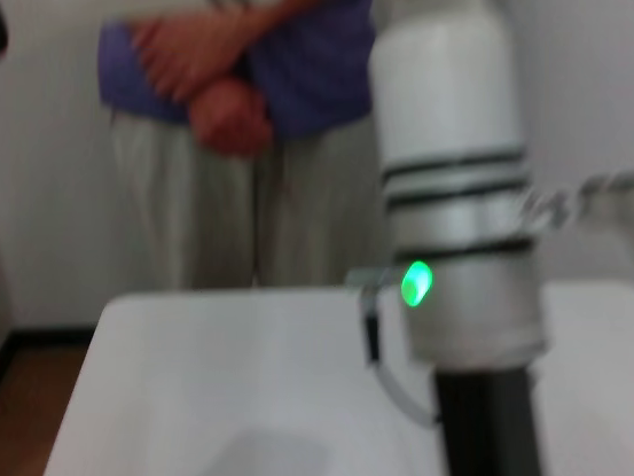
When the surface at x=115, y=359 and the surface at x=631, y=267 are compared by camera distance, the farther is the surface at x=631, y=267.
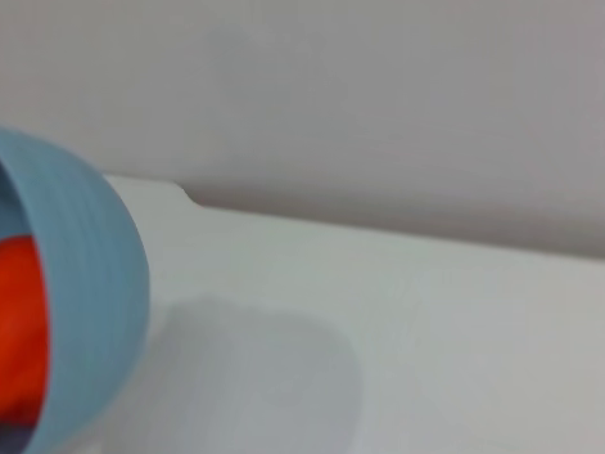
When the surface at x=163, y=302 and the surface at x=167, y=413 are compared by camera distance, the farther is the surface at x=163, y=302.
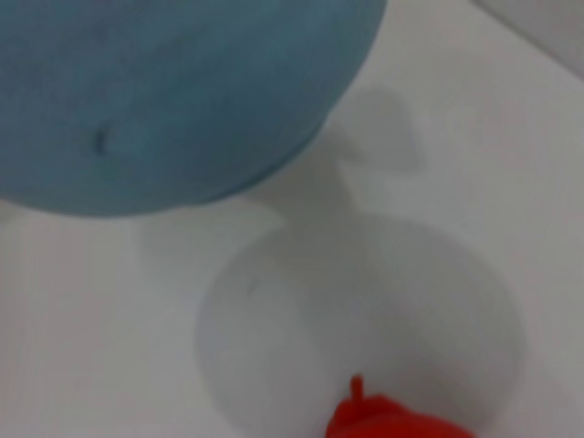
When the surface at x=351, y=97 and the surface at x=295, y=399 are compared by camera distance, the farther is the surface at x=351, y=97.
